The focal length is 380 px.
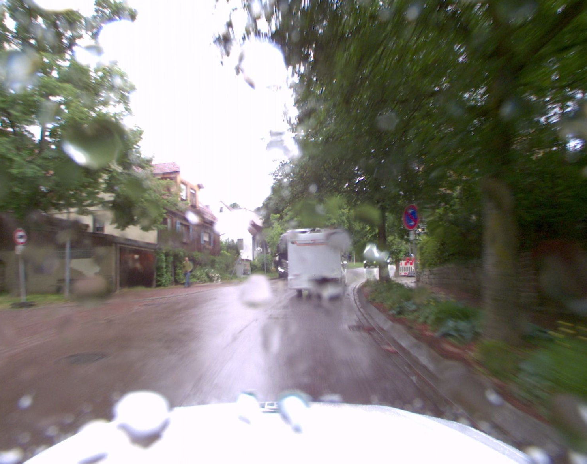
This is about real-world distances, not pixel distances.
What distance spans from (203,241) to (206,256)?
169cm

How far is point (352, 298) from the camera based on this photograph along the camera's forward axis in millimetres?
14725

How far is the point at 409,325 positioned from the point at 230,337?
3.47 metres

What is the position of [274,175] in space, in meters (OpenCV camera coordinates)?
(-1.03, -2.73, 19.22)

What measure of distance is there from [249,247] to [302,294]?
32667 millimetres

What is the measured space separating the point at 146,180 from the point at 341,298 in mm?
9578

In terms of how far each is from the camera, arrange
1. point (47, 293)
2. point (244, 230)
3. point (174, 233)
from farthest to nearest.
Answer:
point (244, 230), point (174, 233), point (47, 293)

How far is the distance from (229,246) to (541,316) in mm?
36825

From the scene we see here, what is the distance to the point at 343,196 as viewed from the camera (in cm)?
1790

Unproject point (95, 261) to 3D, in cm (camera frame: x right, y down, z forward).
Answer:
(-1022, 150, 1904)

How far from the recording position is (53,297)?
16.2 metres

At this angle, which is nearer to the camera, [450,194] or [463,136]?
[463,136]

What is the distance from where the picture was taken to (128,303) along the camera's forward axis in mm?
13860

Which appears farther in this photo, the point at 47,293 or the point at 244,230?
the point at 244,230

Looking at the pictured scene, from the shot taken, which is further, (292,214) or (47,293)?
(292,214)

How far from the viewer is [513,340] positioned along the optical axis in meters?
5.25

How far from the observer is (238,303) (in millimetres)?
13446

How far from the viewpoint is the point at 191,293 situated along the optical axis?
17.6 m

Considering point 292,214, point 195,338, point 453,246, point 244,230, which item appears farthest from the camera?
point 244,230

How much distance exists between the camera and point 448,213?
11.9 m

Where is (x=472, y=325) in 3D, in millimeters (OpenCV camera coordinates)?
(2765, 1439, 6061)

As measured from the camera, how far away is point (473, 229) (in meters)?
14.4

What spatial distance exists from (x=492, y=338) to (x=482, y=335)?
308 millimetres
